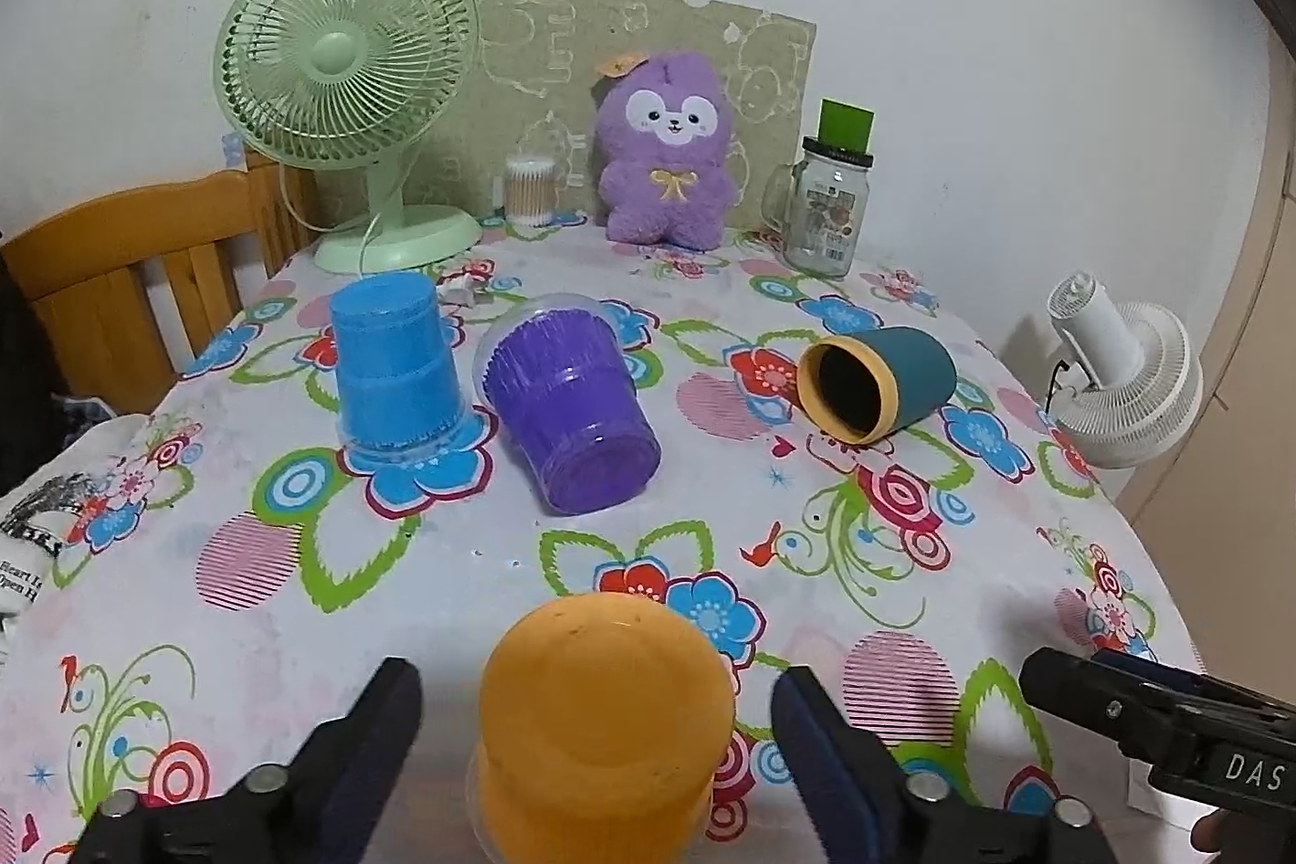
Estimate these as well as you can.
Which would a tape measure from the camera show a bigger reading for, the orange cup seen at (604,694) or the purple plush toy? Return JSON. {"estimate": "the purple plush toy"}
After turning the picture upside down, would the orange cup seen at (604,694) end up nearer the top edge than the purple plush toy? Return JSON. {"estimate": "yes"}
Suppose both were swapped for identical balls at the same spots. Which ball would appear larger, the orange cup seen at (604,694) or the purple cup seen at (553,373)? Return JSON. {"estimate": "the orange cup"}
